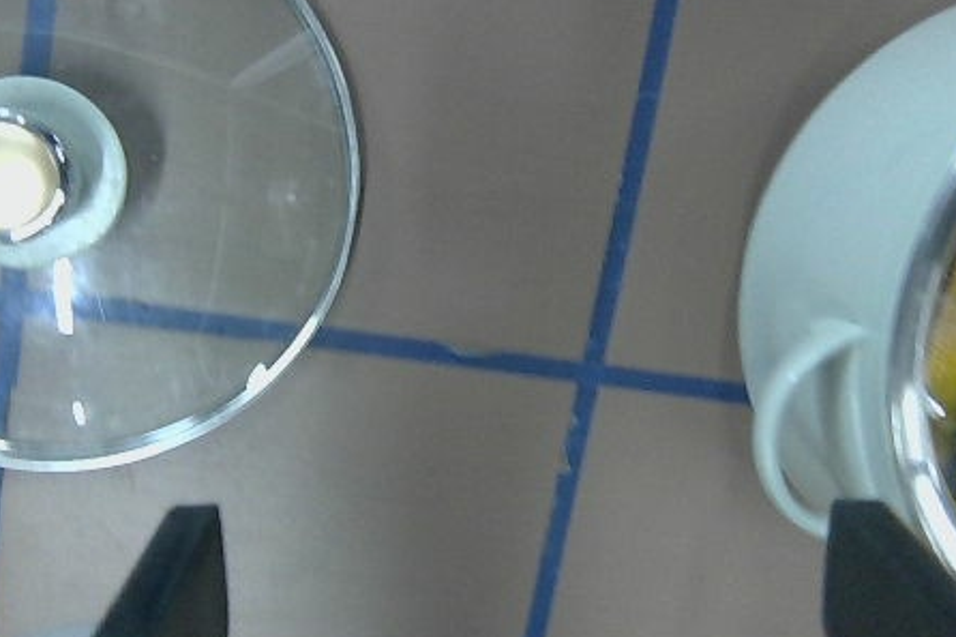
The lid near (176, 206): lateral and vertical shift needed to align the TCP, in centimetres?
Left by 12.6 cm / up by 2.0 cm.
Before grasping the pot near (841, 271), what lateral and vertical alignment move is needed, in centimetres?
Right by 10.7 cm / up by 1.1 cm.
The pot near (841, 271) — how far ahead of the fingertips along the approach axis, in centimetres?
16.2 cm.
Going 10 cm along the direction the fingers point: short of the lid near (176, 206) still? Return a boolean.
True
